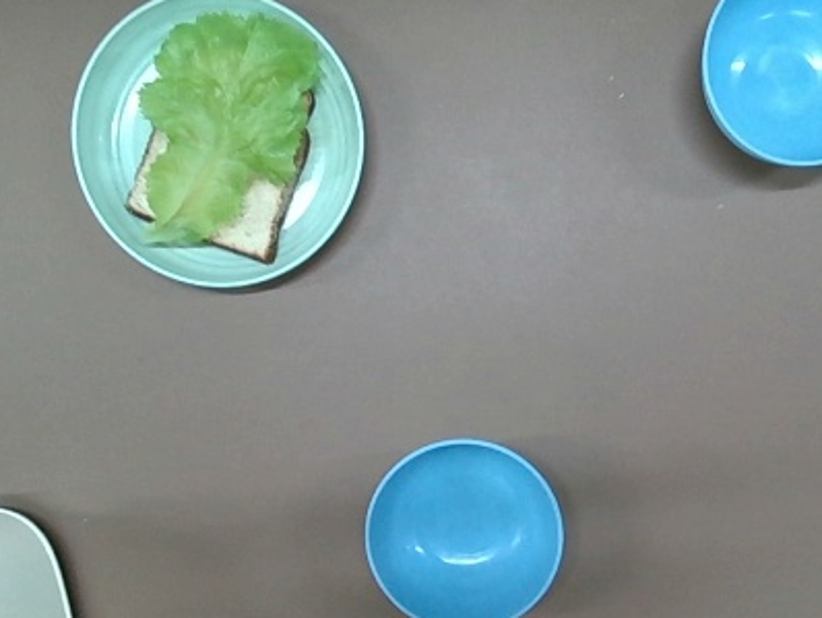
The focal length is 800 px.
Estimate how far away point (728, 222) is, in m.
0.565
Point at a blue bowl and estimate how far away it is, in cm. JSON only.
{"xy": [806, 42], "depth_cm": 54.1}
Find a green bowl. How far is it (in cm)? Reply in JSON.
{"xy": [108, 127], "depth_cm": 55.0}
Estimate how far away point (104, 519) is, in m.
0.596
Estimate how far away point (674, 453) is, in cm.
58.6
